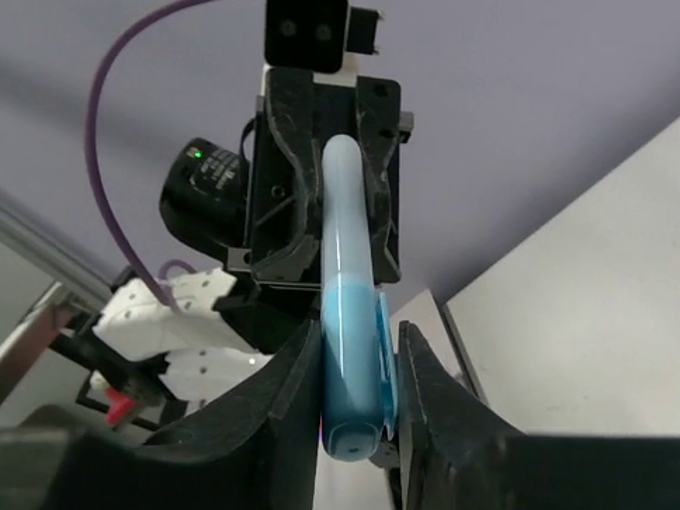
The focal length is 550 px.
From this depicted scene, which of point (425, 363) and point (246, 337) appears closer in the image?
point (425, 363)

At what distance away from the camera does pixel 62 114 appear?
662 mm

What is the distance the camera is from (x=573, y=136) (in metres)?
0.699

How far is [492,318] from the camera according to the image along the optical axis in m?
0.653

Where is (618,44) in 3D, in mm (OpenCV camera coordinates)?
(342, -259, 652)

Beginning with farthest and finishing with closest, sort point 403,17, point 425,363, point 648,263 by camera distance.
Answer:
1. point 403,17
2. point 648,263
3. point 425,363

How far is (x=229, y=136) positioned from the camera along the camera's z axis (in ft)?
2.229

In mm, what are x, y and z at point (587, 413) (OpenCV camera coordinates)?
(219, 140, 467)

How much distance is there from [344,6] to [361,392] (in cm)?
22.4

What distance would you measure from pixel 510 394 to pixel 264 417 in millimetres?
516

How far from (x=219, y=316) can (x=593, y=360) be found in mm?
344

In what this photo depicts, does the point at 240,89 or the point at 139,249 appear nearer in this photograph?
the point at 240,89

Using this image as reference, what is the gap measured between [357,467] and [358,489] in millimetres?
33

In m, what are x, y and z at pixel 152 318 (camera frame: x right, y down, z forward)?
(-0.155, 0.053, 0.468)

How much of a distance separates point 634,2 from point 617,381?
0.458m

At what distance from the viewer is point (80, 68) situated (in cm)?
64.1

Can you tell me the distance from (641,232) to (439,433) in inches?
22.91

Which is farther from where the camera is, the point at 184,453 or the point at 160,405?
the point at 160,405

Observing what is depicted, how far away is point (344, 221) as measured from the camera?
167 mm

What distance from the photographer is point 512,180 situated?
2.368 feet

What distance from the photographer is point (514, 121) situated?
688 millimetres

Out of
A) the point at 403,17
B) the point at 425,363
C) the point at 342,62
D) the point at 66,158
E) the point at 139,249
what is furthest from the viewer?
the point at 139,249

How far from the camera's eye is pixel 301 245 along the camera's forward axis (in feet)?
0.628
